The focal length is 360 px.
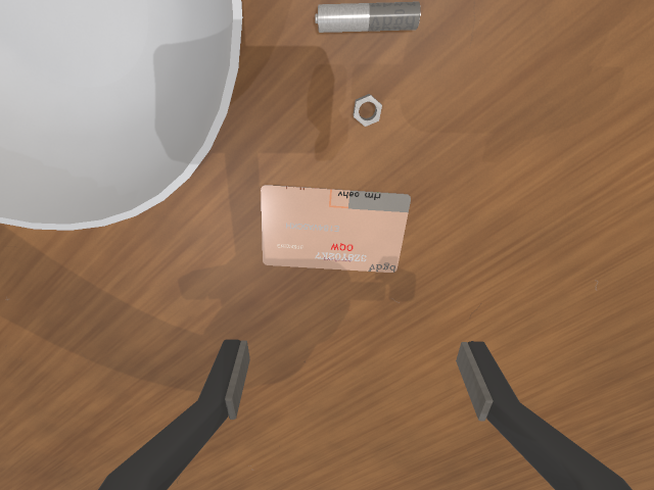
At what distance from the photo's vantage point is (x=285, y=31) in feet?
0.539

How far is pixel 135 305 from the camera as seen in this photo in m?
0.245

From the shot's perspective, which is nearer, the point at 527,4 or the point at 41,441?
the point at 527,4

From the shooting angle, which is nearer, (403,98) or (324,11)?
(324,11)

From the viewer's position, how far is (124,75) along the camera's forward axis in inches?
6.70

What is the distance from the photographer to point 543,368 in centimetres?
27.3

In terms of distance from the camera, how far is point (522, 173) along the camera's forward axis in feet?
0.646

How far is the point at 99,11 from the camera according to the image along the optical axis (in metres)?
0.158

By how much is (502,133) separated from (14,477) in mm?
524

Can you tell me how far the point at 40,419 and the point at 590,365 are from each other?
45.5cm

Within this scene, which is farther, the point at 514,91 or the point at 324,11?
the point at 514,91

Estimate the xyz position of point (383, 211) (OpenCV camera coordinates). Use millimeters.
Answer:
(33, -19, 208)

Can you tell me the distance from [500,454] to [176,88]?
1.280 ft

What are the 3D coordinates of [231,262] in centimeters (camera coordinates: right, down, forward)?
(-6.1, 1.1, 22.7)

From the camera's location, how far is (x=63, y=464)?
1.125 ft

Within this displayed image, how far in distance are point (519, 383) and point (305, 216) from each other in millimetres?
220

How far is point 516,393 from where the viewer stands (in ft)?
0.944

